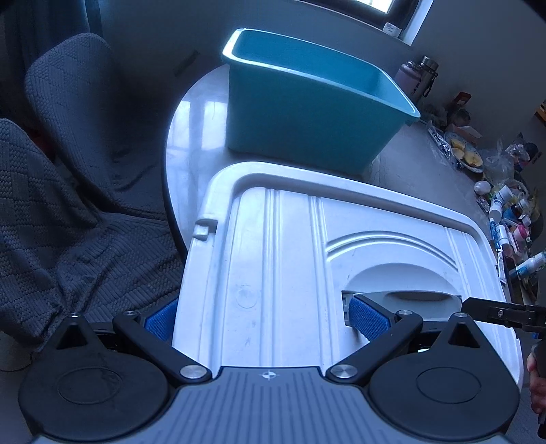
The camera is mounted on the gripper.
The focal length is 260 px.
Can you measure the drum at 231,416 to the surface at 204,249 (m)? I can't find the drum in this picture.
Does this frame include the white plastic lid? yes
Give the depth of the teal bin at 307,113 relative to the camera. Use m. I'd say 0.347 meters.
